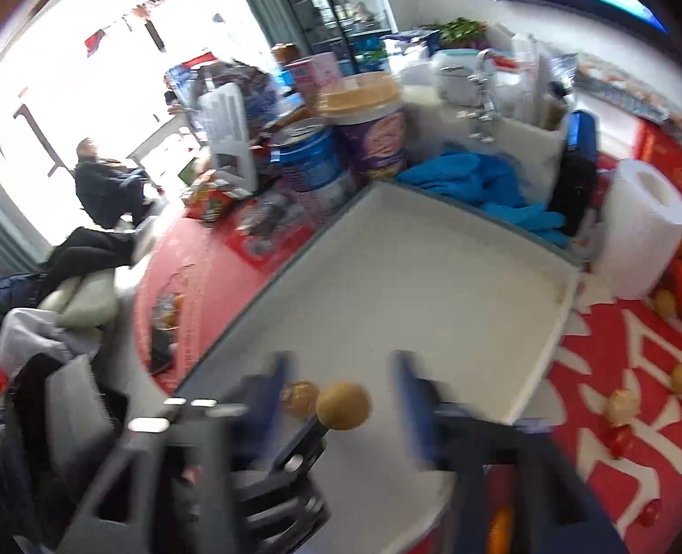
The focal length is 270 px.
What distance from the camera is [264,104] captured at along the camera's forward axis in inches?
13.05

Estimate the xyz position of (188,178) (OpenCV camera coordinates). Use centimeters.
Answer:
(-37.0, -24.4, 56.4)

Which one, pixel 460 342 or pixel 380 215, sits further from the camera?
pixel 380 215

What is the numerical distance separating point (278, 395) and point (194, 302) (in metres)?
0.266

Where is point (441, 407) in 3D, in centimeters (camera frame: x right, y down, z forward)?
(3.1, 4.0, 7.4)

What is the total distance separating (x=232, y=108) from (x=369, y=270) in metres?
0.221

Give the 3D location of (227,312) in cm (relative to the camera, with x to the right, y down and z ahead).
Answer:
(-12.2, 3.7, 27.6)

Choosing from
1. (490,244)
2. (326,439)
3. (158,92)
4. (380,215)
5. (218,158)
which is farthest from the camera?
(158,92)

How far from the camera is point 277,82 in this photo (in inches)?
12.91

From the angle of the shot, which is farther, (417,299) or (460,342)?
(417,299)

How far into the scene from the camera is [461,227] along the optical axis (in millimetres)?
222

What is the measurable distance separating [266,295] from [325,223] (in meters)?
0.085

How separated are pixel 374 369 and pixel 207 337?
182 mm

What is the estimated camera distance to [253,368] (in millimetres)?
219

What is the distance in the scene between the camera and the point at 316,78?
225mm

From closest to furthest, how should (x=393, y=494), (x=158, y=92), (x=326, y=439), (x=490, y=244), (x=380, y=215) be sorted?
(x=393, y=494) < (x=326, y=439) < (x=490, y=244) < (x=380, y=215) < (x=158, y=92)

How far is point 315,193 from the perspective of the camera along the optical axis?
9.67 inches

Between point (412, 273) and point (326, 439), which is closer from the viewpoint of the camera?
point (326, 439)

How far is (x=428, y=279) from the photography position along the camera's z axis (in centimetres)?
21.9

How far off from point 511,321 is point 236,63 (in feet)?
1.341

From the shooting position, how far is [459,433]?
6.5 centimetres

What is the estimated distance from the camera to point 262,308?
232 mm

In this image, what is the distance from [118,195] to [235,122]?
2067mm
